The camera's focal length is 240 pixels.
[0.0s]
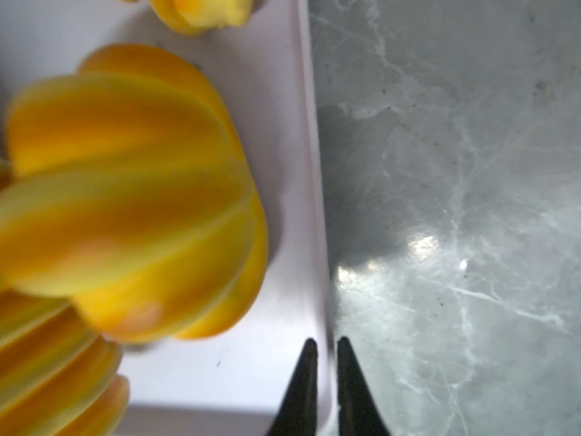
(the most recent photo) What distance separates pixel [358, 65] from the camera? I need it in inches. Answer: 4
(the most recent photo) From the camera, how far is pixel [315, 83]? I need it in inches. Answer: 4
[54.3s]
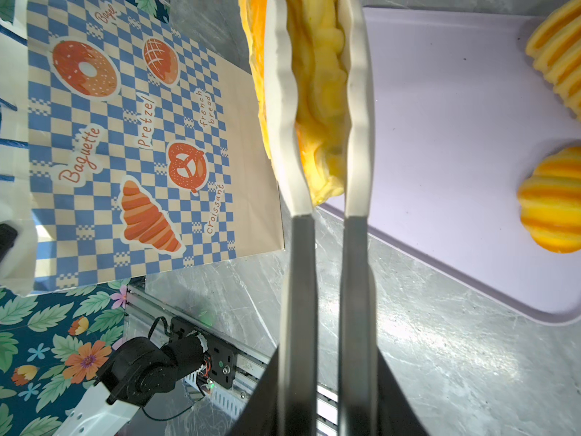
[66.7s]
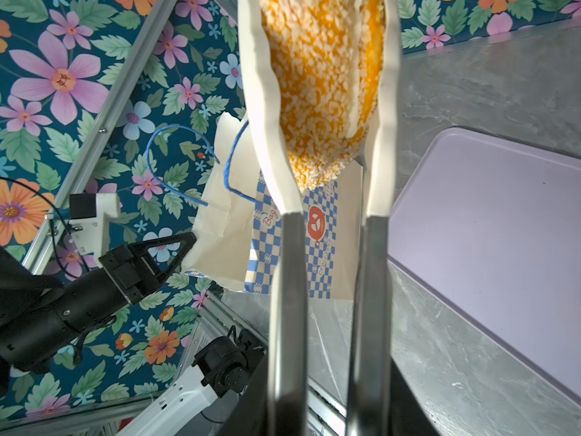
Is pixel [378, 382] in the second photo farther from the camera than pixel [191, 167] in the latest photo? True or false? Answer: false
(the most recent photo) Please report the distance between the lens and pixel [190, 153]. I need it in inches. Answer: 28
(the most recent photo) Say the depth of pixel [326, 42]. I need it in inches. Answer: 3
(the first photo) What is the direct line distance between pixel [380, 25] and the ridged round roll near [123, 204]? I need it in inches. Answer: 4
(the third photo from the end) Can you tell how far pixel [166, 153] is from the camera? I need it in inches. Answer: 3
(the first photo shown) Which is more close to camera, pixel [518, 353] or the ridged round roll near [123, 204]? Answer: ridged round roll near [123, 204]
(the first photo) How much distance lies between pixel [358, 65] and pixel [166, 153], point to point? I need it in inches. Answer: 3
